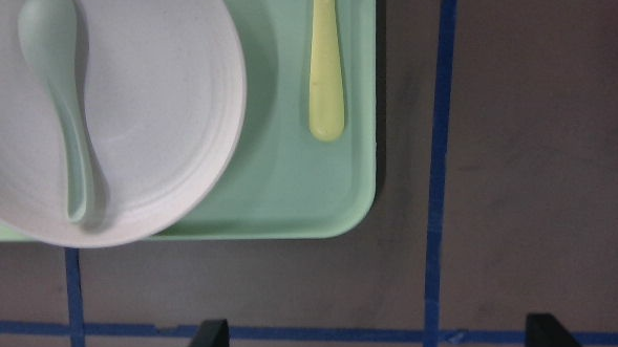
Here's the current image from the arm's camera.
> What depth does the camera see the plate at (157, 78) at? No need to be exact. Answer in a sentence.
By my estimate, the plate at (157, 78) is 30 cm from the camera.
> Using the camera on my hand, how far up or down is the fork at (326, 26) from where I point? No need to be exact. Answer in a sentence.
The end-effector-frame vertical offset from the gripper line to the fork at (326, 26) comes out to 12 cm up.
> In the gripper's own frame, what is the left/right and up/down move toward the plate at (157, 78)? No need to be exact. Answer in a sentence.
Getting the TCP in line with the plate at (157, 78) takes 13 cm left and 9 cm up.
